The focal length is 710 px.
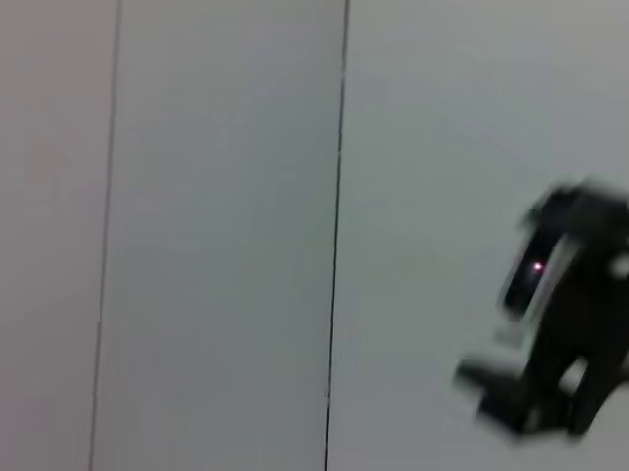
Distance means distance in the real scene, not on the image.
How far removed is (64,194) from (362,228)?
445 millimetres

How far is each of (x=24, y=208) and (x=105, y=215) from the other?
66 millimetres

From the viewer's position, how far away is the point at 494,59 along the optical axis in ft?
2.539

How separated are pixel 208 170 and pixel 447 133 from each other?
0.325 metres

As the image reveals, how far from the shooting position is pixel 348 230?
2.725ft

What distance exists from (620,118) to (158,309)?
0.501 m

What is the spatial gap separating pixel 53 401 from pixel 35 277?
7.7 centimetres

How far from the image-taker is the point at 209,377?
1.941 feet

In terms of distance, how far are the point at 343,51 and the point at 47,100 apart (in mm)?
451

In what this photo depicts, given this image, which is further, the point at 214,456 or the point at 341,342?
the point at 341,342

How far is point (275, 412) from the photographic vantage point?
70.8 cm

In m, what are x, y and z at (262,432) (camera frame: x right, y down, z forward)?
(-0.049, 0.188, 0.683)

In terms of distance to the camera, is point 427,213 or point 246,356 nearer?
point 246,356

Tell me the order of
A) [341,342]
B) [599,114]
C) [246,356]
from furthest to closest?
[341,342], [599,114], [246,356]

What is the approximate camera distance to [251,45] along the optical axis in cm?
61.8

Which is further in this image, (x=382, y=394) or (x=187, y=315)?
(x=382, y=394)

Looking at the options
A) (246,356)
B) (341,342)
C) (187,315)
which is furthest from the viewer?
(341,342)

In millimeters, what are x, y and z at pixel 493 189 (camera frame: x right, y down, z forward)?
(193, -50, 773)

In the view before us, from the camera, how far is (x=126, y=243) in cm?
48.6

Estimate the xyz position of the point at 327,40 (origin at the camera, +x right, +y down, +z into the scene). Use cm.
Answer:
(1.4, -20.8, 76.1)

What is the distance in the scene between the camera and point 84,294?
1.481 ft

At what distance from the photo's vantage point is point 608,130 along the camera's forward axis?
733 mm

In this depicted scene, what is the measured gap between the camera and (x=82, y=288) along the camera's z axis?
45.0 centimetres
